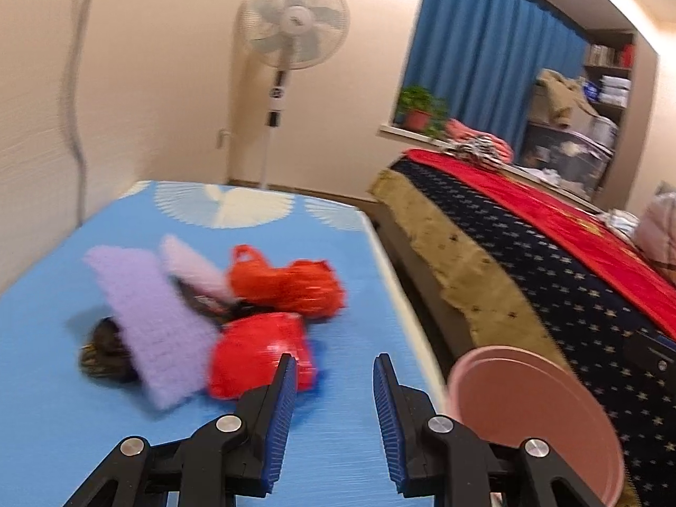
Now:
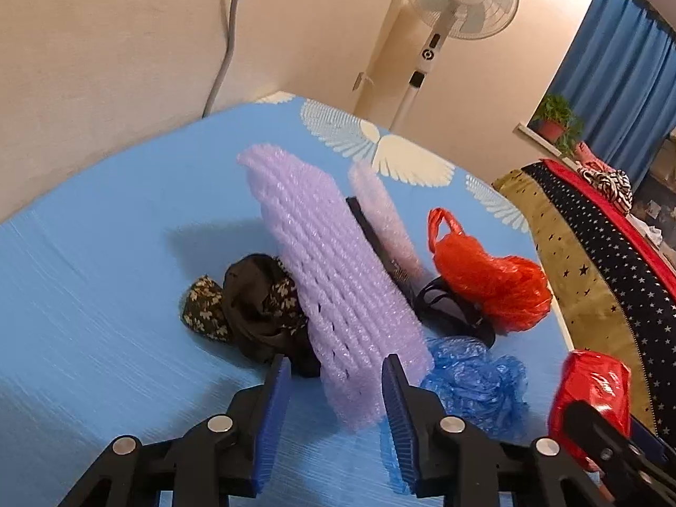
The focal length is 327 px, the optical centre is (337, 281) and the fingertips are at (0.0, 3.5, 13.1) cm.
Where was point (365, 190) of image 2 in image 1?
[171, 253]
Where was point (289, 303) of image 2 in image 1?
[122, 344]
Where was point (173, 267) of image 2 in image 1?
[70, 341]
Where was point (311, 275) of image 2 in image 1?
[127, 321]
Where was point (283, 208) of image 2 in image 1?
[107, 285]
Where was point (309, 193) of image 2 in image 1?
[122, 270]
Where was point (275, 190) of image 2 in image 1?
[101, 275]
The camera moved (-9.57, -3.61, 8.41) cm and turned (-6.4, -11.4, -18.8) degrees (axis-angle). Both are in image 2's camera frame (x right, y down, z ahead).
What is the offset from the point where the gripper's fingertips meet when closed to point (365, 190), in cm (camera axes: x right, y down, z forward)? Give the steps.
In image 1: (171, 253)
Lens distortion: too large to triangulate
Depth by eye ≈ 20.3 cm
Right of the camera ≈ 1.8 cm
Down from the camera ≈ -5.9 cm
Offset = (right, down, depth) - fingertips = (1.8, -5.9, 20.3) - (0.0, 3.5, 13.1) = (1.8, -9.4, 7.2) cm
Between the fingers? no
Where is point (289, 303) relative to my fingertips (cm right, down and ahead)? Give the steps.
In image 1: (122, 344)
Lens distortion: too large to triangulate
Depth by eye ≈ 14.6 cm
Right of the camera = (x - centre x) * depth / focal length = (289 - 337) * 14.6 / 327 = -2.1 cm
Down from the camera = (y - centre y) * depth / focal length = (303 - 281) * 14.6 / 327 = 1.0 cm
Offset = (right, down, depth) - fingertips = (-2.1, 1.0, 14.6) - (0.0, 3.5, 13.1) = (-2.1, -2.5, 1.5) cm
Between the fingers? no
